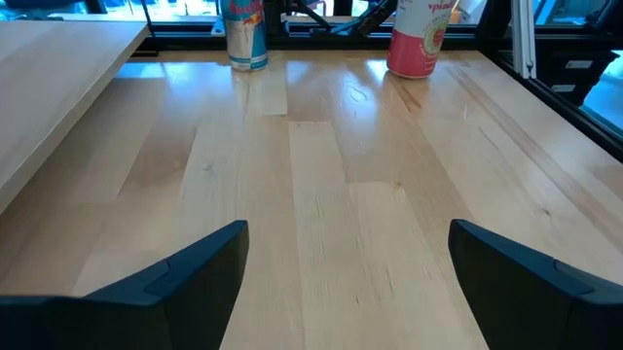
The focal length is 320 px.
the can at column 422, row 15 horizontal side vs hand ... right
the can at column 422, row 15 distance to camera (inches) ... 14.4
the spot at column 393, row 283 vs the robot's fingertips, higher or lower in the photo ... lower
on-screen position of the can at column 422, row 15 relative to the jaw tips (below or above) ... above
